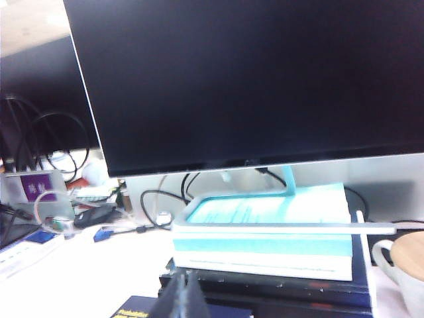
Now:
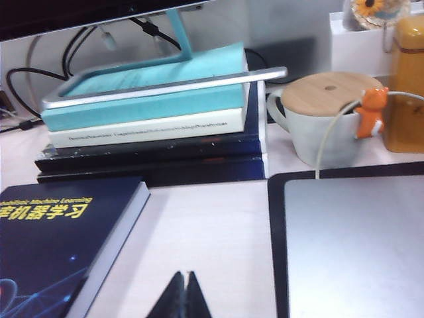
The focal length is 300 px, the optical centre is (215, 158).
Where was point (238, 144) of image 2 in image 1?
[348, 294]
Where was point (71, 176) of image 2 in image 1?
hidden
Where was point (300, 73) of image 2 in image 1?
[399, 213]
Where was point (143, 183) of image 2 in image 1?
[252, 316]
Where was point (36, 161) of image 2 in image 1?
[160, 277]
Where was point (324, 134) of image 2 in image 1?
out of view
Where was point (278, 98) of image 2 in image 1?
[386, 250]
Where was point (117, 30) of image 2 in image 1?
hidden
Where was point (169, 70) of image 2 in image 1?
[277, 205]
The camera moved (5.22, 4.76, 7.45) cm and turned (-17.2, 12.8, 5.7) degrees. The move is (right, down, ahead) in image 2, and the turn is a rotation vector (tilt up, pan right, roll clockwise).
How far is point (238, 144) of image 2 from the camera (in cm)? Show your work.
Match in image 1: (348, 294)
Lens distortion: small
Without the rotation = (348, 294) rotated by (17.2, -12.8, -5.7) degrees = (274, 182)
Shift in y = 182 − 144 = 38 px
Pixels from centre = 182 − 158 = 24 px
Depth = (focal length × move down − pixels from centre × move ahead) ÷ shift = (300 × 4.76 − 24 × 7.45) ÷ 38 = (1428 − 178.8) ÷ 38 = 1249.2 ÷ 38 = 32.9 cm
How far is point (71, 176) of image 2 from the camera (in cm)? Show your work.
Match in image 1: hidden, so can't triangulate
Depth ≈ 37.9 cm
